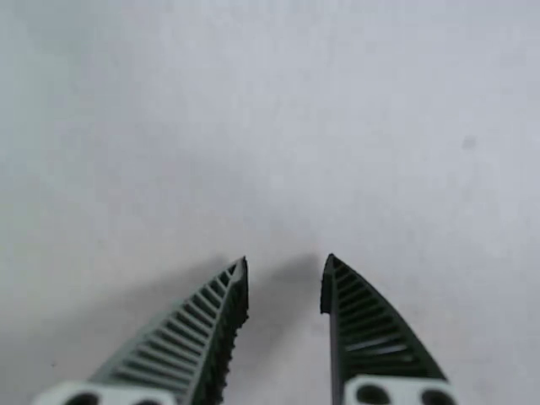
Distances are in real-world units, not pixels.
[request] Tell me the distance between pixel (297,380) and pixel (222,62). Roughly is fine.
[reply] From pixel (297,380) to pixel (222,62) it is 11 centimeters.
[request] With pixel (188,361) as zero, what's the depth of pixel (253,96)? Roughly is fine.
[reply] The offset in depth of pixel (253,96) relative to pixel (188,361) is 5 centimeters.
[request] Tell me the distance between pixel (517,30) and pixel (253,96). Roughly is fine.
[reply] Taking depth into account, pixel (517,30) and pixel (253,96) are 10 centimeters apart.
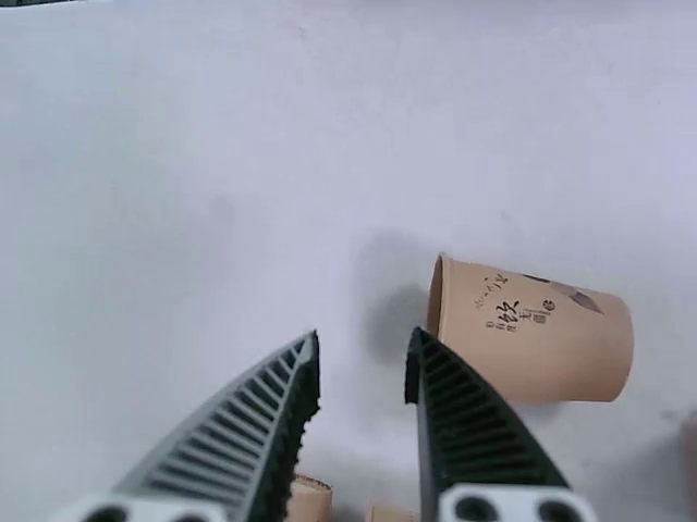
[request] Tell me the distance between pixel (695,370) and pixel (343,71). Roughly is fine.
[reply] From pixel (695,370) to pixel (343,71) it is 26 centimeters.
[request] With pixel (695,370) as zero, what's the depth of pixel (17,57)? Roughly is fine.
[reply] The offset in depth of pixel (17,57) relative to pixel (695,370) is 12 centimeters.
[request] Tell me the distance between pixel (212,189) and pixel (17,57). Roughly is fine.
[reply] Taking depth into account, pixel (212,189) and pixel (17,57) are 20 centimeters apart.
